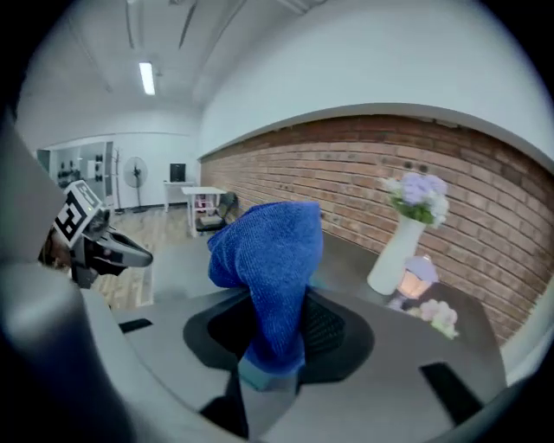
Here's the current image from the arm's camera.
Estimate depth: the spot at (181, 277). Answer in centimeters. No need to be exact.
I'd say 29 cm.
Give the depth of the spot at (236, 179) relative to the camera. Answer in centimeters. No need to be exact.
Estimated at 159 cm.
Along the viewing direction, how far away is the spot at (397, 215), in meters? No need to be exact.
Approximately 0.47 m.
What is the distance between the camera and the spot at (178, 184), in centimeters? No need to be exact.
Roughly 289 cm from the viewpoint.
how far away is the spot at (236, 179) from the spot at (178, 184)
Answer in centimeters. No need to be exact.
It comes to 251 cm.
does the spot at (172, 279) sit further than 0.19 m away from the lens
yes
